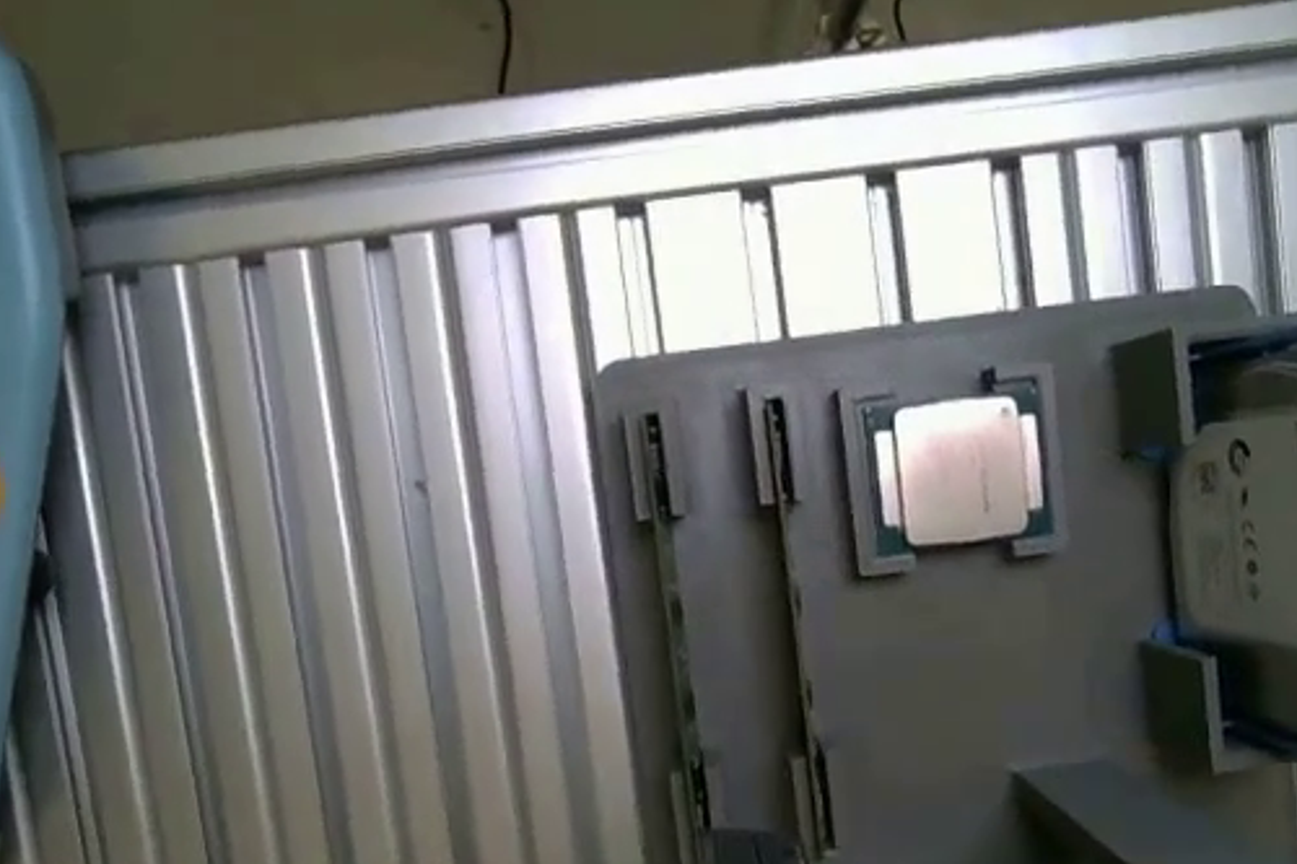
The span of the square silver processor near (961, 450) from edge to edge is 3.9 cm.
